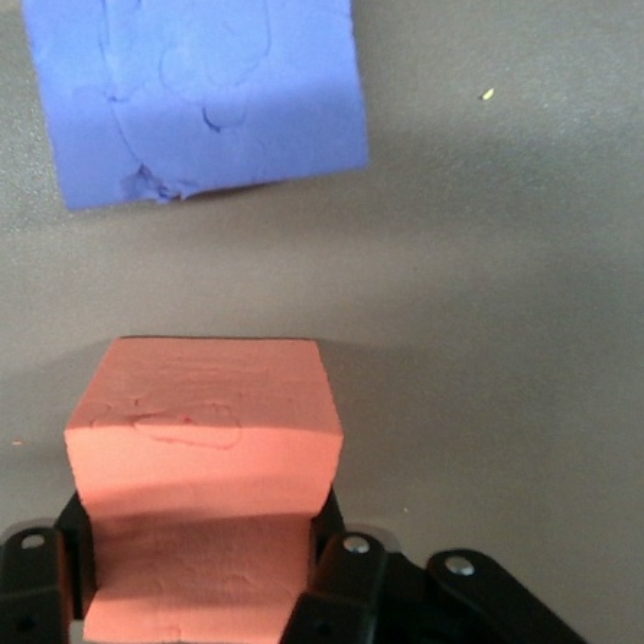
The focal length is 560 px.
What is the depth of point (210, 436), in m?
0.12
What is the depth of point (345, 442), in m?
0.19
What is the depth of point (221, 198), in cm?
16.9
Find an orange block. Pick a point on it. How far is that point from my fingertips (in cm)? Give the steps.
Where the fingertips would meet: pixel (209, 515), depth ≈ 16.4 cm
Orange block: pixel (205, 441), depth ≈ 12.2 cm
Ahead = object depth − fingertip depth = 12.2 − 16.4 = -4.2 cm
Right of the fingertips ≈ 0.2 cm
Down from the fingertips ≈ -3.2 cm
Distance = √(ahead² + right² + down²) = √((-4.2)² + 0.2² + (-3.2)²) = 5.3 cm
